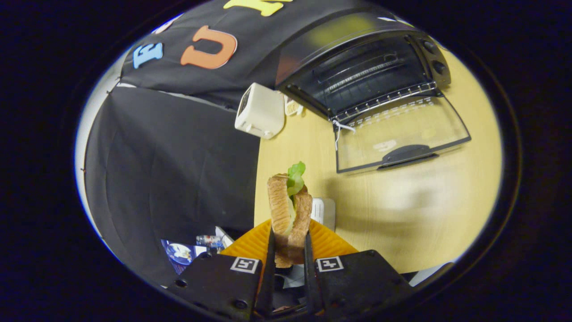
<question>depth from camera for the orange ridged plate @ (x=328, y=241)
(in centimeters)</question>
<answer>9.0 cm</answer>
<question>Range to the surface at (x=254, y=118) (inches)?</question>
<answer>17.2 in</answer>
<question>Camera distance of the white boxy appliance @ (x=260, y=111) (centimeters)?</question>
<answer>44.2 cm</answer>
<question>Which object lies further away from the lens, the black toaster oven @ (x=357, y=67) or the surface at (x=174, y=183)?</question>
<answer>The surface at (x=174, y=183)</answer>
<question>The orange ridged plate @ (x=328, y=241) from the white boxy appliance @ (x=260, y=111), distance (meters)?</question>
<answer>0.457 m</answer>
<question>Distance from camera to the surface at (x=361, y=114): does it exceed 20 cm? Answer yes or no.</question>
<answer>Yes</answer>
